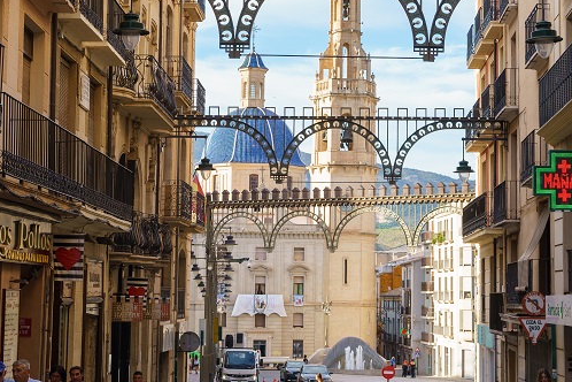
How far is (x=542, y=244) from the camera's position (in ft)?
88.4

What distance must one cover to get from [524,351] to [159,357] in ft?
33.2

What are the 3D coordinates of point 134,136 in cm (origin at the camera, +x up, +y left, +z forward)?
(129, 357, 2926)

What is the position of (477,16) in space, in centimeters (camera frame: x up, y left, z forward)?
(531, -584, 3745)

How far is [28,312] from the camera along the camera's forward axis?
62.8 ft

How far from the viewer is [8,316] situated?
17.7m

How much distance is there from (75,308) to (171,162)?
14.3 m

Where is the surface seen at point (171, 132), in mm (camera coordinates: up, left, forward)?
(1505, 2963, 32058)

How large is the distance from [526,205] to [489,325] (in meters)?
6.28

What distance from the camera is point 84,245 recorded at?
70.8 feet

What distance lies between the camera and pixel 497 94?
107 ft

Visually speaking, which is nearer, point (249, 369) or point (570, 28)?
point (570, 28)

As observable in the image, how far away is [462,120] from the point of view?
30.7 m

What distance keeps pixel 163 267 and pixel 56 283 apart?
491 inches

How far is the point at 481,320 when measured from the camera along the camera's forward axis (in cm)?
3752

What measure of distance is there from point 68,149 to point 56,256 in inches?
69.2

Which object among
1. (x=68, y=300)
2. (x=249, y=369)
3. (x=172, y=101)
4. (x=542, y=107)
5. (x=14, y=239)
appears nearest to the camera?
(x=14, y=239)

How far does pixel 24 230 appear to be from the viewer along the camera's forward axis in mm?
17966

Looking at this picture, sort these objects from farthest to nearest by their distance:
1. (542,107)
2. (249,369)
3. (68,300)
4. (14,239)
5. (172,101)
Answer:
(249,369), (172,101), (542,107), (68,300), (14,239)

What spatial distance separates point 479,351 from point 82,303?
17.4 metres

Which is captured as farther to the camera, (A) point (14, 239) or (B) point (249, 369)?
(B) point (249, 369)

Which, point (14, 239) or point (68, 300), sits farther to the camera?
point (68, 300)

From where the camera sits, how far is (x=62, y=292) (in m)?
20.9
